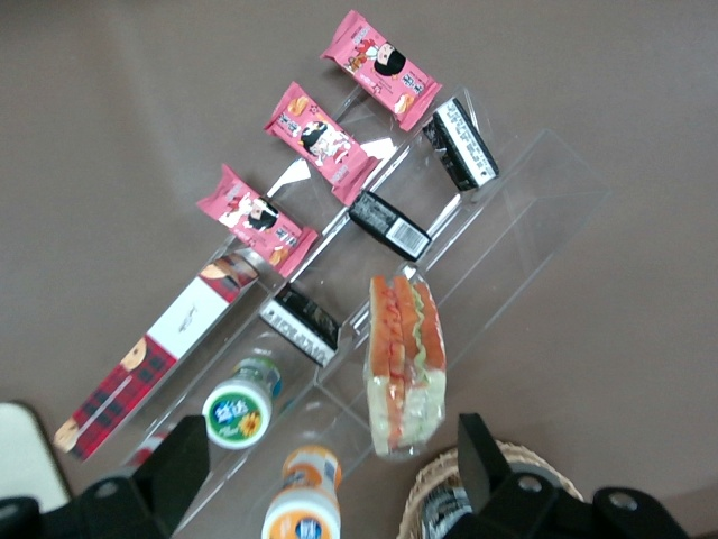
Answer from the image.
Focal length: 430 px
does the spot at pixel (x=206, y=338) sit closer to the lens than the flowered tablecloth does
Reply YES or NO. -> This photo doesn't show any flowered tablecloth.
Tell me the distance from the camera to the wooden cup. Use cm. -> I don't see the wooden cup anywhere in the frame.
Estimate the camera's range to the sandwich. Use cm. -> 27.3 centimeters
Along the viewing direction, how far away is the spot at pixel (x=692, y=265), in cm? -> 51.2 centimeters
